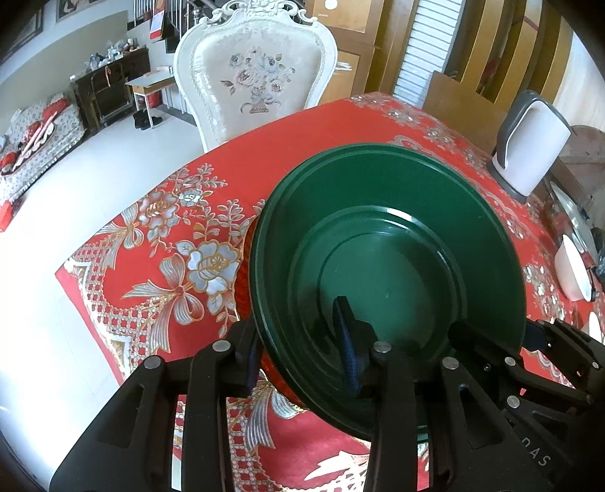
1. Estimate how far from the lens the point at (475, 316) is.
13.0 cm
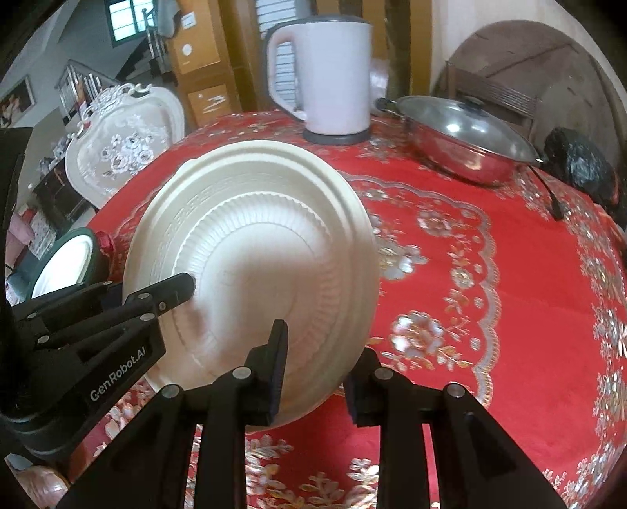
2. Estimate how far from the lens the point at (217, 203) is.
14.3 cm
